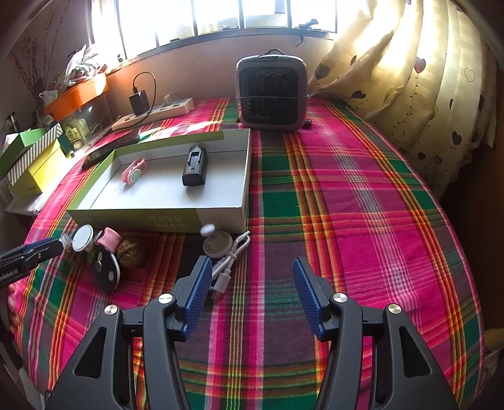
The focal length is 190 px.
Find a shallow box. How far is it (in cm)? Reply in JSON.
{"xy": [220, 214], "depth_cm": 15.9}
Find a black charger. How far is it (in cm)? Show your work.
Position in the image: (194, 164)
Edge pixels: (185, 164), (207, 167)
Apparent span = sqrt((207 - 185)^2 + (167 - 164)^2) = 22 px
Actual span: about 2.7 cm
Depth = focal length * actual span / apparent span = 190 * 2.7 / 22 = 23.3 cm
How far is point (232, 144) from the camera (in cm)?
26.4
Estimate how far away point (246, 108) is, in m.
0.287
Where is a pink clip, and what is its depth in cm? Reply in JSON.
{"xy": [135, 172], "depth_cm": 24.2}
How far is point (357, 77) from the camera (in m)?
0.354
